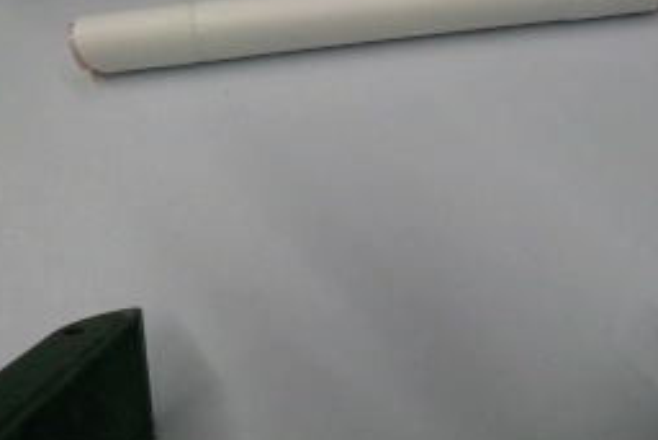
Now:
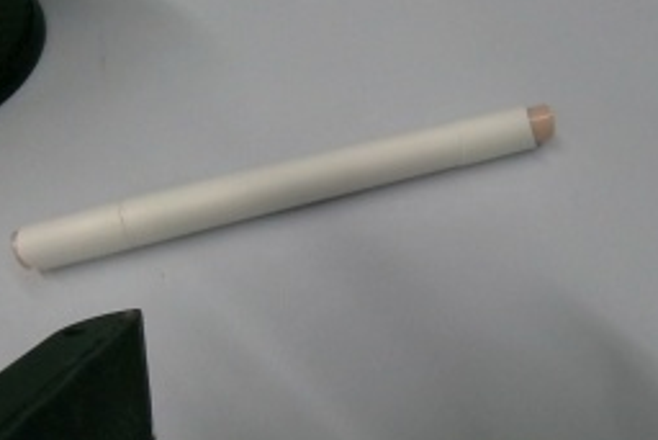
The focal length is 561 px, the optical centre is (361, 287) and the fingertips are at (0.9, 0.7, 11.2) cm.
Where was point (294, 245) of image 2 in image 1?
[368, 90]
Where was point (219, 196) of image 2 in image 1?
[302, 13]
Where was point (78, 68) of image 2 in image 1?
out of view
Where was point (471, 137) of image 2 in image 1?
out of view
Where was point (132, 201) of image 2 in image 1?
[206, 5]
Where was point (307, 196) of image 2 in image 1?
[398, 30]
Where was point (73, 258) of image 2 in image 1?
[133, 65]
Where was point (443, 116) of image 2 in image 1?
out of view
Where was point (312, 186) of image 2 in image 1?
[404, 16]
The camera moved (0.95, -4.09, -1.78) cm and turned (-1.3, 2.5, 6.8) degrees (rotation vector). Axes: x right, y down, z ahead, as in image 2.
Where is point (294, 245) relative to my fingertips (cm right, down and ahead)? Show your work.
Same point in image 1: (368, 90)
Lens distortion: small
With the camera's turn undone = (368, 90) rotated by (1.3, -2.5, -6.8) degrees = (319, 77)
Disparity in y = 77 - 245 = -168 px
Pixels from centre = 77 - 287 = -210 px
Depth = (focal length × move down - pixels from centre × move ahead) / disparity = (561 × (-4.09) - (-210) × (-1.78)) / (-168) = (-2294.49 - 373.8) / (-168) = -2668.29 / (-168) = 15.9 cm
Right of the camera = (x - centre x) × depth / focal length = (294 - 361) × 15.9 / 561 = -1.9 cm
Down from the camera = (y - centre y) × depth / focal length = (245 - 287) × 15.9 / 561 = -1.2 cm
Offset = (right, down, depth) - fingertips = (-1.9, -1.2, 15.9) - (0.9, 0.7, 11.2) = (-2.8, -1.9, 4.7) cm
Is that point where the fingertips would close? no
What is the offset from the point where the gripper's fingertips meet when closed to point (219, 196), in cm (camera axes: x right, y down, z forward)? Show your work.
Same point in image 1: (302, 13)
Lens distortion: small
With the camera's turn undone = (302, 13) rotated by (1.3, -2.5, -6.8) degrees = (243, 6)
Disparity in y = 6 - 196 = -190 px
Pixels from centre = 6 - 287 = -281 px
Depth = (focal length × move down - pixels from centre × move ahead) / disparity = (561 × (-4.09) - (-281) × (-1.78)) / (-190) = (-2294.49 - 500.18) / (-190) = -2794.67 / (-190) = 14.7 cm
Right of the camera = (x - centre x) × depth / focal length = (219 - 361) × 14.7 / 561 = -3.7 cm
Down from the camera = (y - centre y) × depth / focal length = (196 - 287) × 14.7 / 561 = -2.4 cm
Offset = (right, down, depth) - fingertips = (-3.7, -2.4, 14.7) - (0.9, 0.7, 11.2) = (-4.6, -3.1, 3.5) cm
Is that point where the fingertips would close? no
